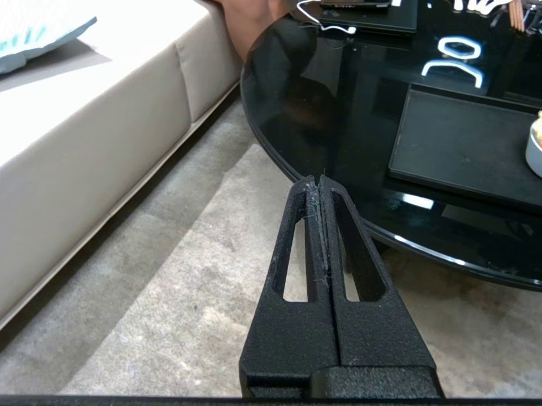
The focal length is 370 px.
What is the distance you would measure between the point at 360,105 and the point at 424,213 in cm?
25.9

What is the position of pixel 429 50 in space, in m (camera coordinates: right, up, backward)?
(0.344, 0.330, -0.786)

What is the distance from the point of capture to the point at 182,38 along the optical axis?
3.088 feet

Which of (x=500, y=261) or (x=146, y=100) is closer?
(x=500, y=261)

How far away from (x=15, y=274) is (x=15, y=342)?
0.23 m

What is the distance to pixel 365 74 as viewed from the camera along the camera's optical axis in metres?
0.72

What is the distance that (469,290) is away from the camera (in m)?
0.86

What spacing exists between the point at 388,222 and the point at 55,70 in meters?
0.72

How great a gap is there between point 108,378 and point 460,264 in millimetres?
709

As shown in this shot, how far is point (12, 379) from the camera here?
2.508 feet

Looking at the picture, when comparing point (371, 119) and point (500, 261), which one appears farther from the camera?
point (371, 119)

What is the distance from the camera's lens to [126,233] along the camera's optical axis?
1.02 metres

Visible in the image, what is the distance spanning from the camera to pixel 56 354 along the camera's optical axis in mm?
794

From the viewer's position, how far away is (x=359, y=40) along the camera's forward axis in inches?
32.02

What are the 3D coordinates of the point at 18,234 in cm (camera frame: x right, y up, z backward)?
(-44.5, -5.6, -66.4)

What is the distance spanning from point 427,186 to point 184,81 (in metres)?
0.75

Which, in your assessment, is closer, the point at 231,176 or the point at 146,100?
the point at 146,100

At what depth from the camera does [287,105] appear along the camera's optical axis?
25.47 inches

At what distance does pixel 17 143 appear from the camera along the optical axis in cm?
62.1

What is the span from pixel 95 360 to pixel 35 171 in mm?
411

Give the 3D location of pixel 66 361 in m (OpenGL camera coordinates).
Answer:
(-0.430, -0.336, -0.784)

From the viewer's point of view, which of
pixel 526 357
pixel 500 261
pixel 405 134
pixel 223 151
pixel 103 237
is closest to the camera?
pixel 500 261

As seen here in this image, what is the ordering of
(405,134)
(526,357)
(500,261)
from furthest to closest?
(526,357) > (405,134) > (500,261)
